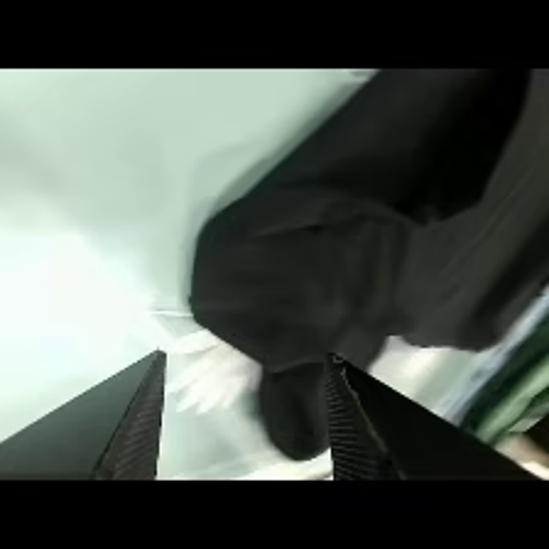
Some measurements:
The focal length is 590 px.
Q: Please tell me the depth of point [469, 383] as seen from the camera. In cm, please. Round it. Write numbers in words.
A: seventy-eight centimetres
Q: Please tell me the depth of point [302, 319] as seen from the camera. In cm, please. Round it. Write numbers in words.
A: thirty centimetres
Q: Please tell me the depth of point [37, 111] as seen from the camera. In cm, please. Round it. Write numbers in words.
A: fifteen centimetres
Q: Please tell me the depth of point [165, 167] as seen from the camera. In cm, please. Round it. Write numbers in words.
A: nineteen centimetres
Q: Please tell me the depth of point [87, 150] as seen from the camera. In cm, please. Round it. Write numbers in words.
A: seventeen centimetres
